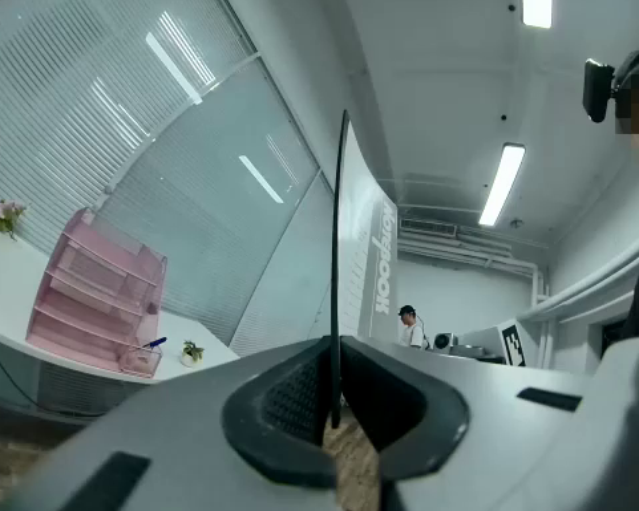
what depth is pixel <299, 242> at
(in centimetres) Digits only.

177.8

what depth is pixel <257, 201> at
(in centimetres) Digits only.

130.2

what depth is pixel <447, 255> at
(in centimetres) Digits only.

274.7

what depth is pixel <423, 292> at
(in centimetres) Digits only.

295.8

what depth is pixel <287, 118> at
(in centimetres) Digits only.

131.2

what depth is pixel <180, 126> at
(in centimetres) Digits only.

76.5

